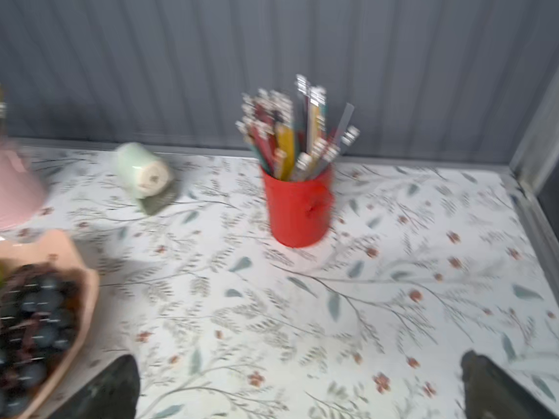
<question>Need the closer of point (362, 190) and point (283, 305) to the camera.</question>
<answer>Point (283, 305).</answer>
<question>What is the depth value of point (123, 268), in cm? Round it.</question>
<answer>Maybe 46 centimetres.</answer>
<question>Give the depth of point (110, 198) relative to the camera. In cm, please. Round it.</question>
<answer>About 54 centimetres.</answer>
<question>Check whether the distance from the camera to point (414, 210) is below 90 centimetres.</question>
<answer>Yes.</answer>
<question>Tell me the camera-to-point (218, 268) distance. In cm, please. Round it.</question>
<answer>About 44 centimetres from the camera.</answer>
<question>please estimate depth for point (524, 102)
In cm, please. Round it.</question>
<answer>It's about 46 centimetres away.</answer>
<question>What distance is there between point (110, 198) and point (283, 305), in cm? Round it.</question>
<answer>Somewhere around 33 centimetres.</answer>
